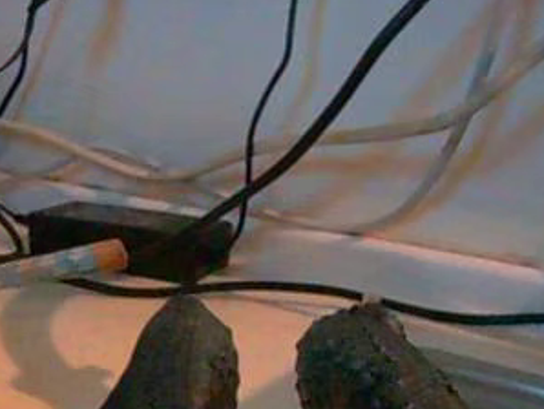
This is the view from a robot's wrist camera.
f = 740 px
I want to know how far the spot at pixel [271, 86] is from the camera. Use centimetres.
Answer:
42.9 centimetres, roughly.
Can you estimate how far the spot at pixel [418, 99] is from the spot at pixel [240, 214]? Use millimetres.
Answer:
About 126 millimetres.
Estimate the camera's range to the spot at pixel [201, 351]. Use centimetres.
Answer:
Roughly 8.7 centimetres.
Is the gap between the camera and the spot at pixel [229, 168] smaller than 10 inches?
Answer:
no
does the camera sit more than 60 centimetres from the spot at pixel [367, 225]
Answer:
no
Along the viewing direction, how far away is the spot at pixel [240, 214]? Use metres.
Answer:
It's about 0.454 metres away.
